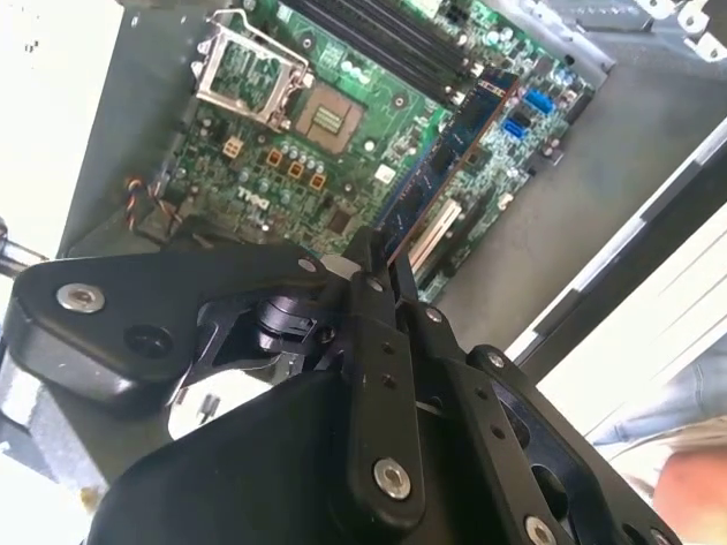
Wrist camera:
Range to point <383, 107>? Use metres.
0.333 metres
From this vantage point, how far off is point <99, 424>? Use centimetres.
6.4 centimetres
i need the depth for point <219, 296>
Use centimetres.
9.0 centimetres
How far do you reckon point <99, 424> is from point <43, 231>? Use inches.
8.0 inches
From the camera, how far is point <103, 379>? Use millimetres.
64 millimetres
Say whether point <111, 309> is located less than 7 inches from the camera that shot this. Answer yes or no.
yes
